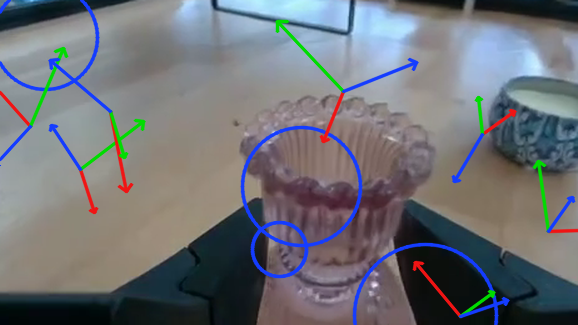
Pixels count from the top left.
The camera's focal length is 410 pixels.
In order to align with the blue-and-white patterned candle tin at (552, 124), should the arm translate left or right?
Right.

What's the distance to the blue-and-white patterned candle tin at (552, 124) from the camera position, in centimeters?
20.7 centimetres.

